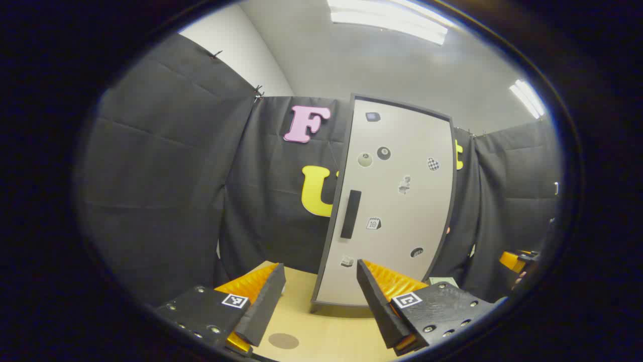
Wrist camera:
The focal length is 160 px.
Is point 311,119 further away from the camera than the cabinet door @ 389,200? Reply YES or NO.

YES

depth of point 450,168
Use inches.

Looks like 15.9 inches.

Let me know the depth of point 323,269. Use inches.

Roughly 17.8 inches from the viewpoint.

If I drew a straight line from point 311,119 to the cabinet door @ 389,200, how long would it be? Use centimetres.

Roughly 88.5 centimetres in a straight line.

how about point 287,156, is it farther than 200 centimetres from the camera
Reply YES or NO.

NO

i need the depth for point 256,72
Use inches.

Estimated at 48.9 inches.

